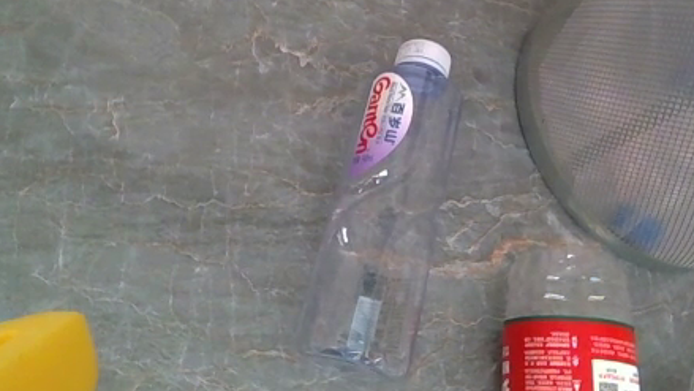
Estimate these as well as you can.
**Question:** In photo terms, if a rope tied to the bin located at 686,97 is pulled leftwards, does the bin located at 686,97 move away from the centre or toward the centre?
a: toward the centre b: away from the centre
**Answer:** a

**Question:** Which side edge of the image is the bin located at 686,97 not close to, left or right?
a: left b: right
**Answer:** a

